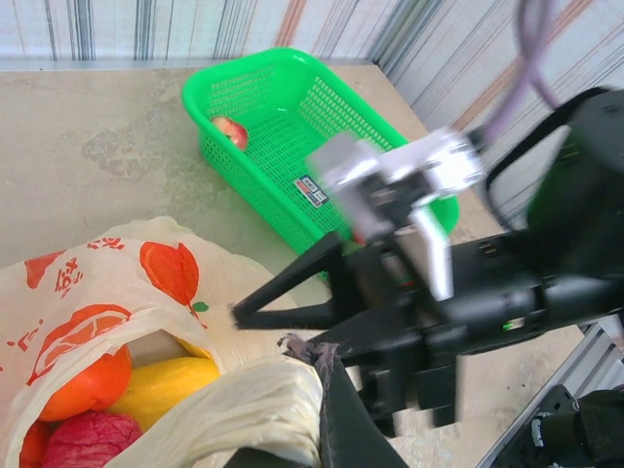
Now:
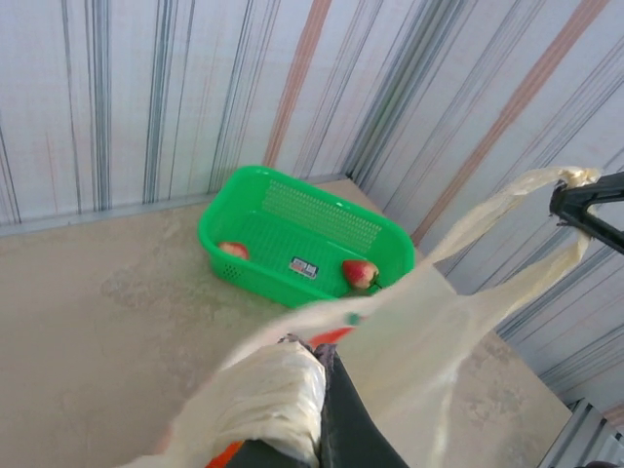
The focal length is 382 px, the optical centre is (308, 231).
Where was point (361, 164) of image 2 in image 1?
[392, 49]
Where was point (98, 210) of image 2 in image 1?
[79, 59]
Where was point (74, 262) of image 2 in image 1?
[48, 115]
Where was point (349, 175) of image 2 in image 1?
[376, 61]
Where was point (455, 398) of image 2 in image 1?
hidden
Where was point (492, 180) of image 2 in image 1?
[551, 76]
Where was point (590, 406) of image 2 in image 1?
[601, 330]
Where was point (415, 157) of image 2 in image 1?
[459, 44]
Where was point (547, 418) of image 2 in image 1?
[560, 339]
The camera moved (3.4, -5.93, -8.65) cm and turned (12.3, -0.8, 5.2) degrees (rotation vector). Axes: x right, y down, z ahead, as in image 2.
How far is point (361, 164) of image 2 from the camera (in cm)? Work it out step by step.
In image 1: (392, 49)
Lens distortion: small
With the camera's turn undone = (392, 49) rotated by (-12.3, 0.8, -5.2) degrees = (379, 135)
Shift in y = 135 − 164 = -29 px
Pixels from centre = 135 − 231 = -96 px
Depth = (focal length × move down − pixels from centre × move ahead) / shift = (382 × (-5.93) − (-96) × (-8.65)) / (-29) = (-2265.26 − 830.4) / (-29) = -3095.66 / (-29) = 106.7 cm
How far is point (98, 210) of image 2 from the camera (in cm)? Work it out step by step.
In image 1: (79, 59)
Lens distortion: small
With the camera's turn undone = (79, 59) rotated by (-12.3, 0.8, -5.2) degrees = (90, 170)
Shift in y = 170 − 210 = -40 px
Pixels from centre = 170 − 231 = -61 px
Depth = (focal length × move down − pixels from centre × move ahead) / shift = (382 × (-5.93) − (-61) × (-8.65)) / (-40) = (-2265.26 − 527.65) / (-40) = -2792.91 / (-40) = 69.8 cm
